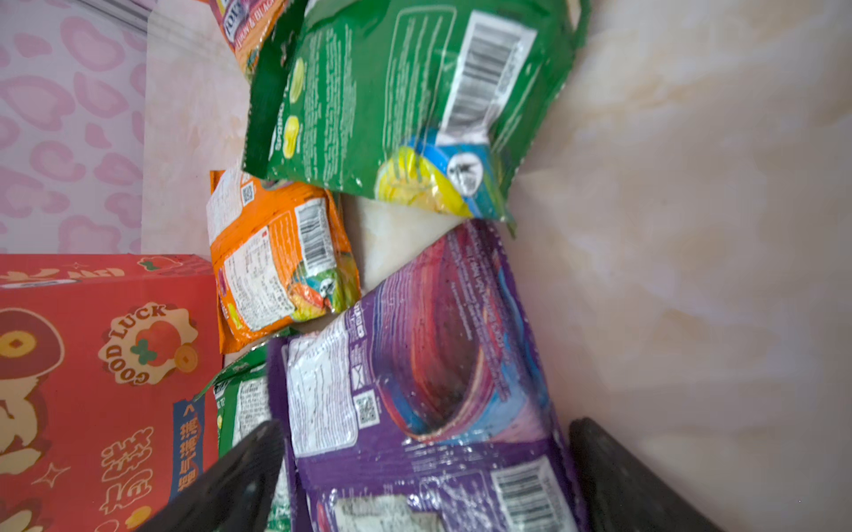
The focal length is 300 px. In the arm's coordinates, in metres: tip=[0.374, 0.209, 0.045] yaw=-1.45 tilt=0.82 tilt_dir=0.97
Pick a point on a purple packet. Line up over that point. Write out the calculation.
Purple packet: at (415, 368)
Where the gripper would land: (426, 432)
Error right in the picture ≈ -0.007 m
Error up in the picture ≈ 0.018 m
Picture right, in the arm's axes = (cos(yaw), sin(yaw)) = (cos(-1.45), sin(-1.45)) = (0.121, -0.993)
Picture up, in the arm's axes = (-sin(yaw), cos(yaw)) = (0.993, 0.121)
Move = error right × picture right + error up × picture up = -0.007 × (0.121, -0.993) + 0.018 × (0.993, 0.121) = (0.017, 0.009) m
New position = tip + move = (0.374, 0.209) + (0.017, 0.009) = (0.391, 0.218) m
Distance to move = √(0.017² + 0.009²) = 0.019 m
Lined up before moving (within 0.02 m)? 0.019 < 0.02, so yes
